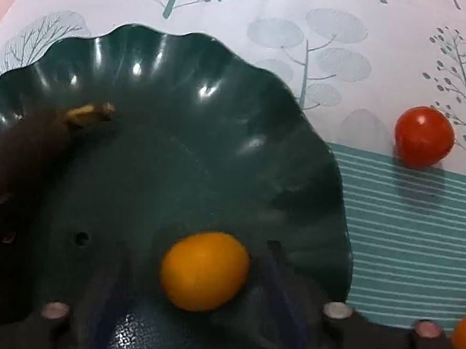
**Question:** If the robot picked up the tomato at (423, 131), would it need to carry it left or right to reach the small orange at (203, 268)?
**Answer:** left

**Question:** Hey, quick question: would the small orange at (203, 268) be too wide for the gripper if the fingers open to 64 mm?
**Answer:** no

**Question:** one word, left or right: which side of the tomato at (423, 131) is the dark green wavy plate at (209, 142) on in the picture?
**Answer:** left

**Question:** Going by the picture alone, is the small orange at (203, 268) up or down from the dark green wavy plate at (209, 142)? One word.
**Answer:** down

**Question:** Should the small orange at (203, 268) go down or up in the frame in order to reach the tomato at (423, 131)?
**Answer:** up

